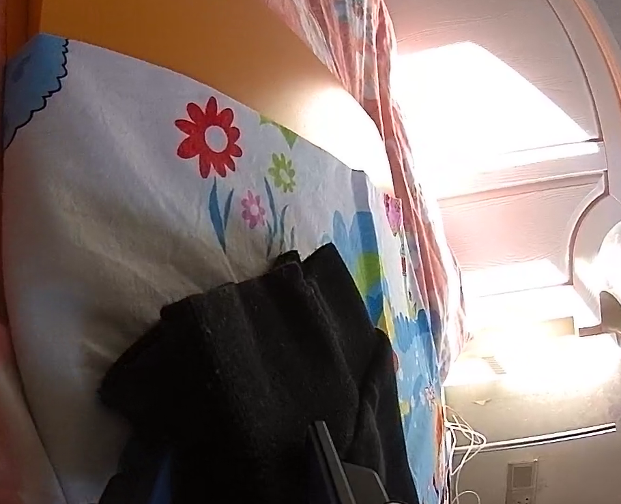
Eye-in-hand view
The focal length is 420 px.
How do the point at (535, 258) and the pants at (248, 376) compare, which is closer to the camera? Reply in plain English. Of the two, the point at (535, 258) and the pants at (248, 376), the one nearest the camera is the pants at (248, 376).
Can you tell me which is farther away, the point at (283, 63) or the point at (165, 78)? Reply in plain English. For the point at (283, 63) versus the point at (165, 78), the deeper object is the point at (283, 63).
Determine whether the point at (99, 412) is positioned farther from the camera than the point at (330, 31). No
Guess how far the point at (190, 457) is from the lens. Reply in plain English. The distance between the lens and the point at (190, 457) is 10 cm.
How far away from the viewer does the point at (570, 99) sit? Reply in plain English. The photo places the point at (570, 99) at a depth of 87 cm.
